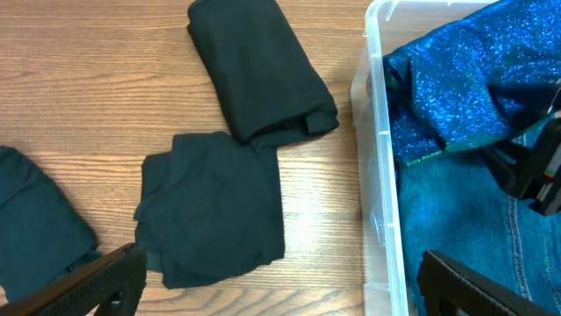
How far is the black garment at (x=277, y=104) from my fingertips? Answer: ~25.8 centimeters
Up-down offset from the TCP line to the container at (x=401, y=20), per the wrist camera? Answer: 7.2 centimeters up
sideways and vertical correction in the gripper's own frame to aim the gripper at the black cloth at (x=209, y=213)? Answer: 8.1 centimeters left, 12.3 centimeters down
